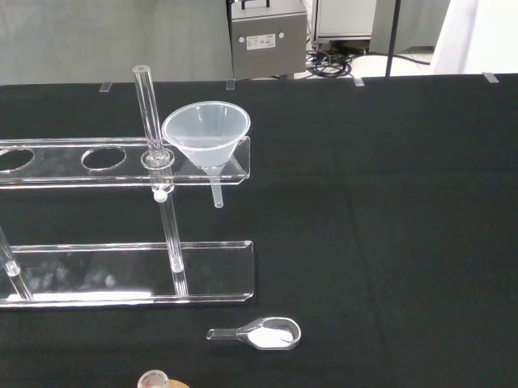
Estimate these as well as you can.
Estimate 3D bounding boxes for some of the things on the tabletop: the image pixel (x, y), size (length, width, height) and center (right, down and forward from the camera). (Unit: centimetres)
- clear glass weighing scoop: [272, 333]; [10.7, 2.9, 1.6]; [-0.6, 16.1, 56.6] cm

